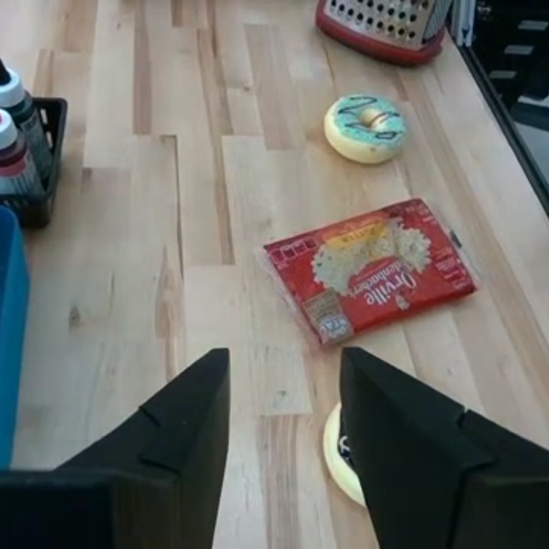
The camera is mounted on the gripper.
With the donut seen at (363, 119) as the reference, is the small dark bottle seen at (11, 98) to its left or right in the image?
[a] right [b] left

[b] left

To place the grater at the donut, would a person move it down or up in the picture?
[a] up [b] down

[b] down

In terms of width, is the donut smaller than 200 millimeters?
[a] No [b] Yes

[b] Yes

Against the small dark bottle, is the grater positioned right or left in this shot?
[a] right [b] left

[a] right

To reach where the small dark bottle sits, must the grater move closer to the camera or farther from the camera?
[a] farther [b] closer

[b] closer

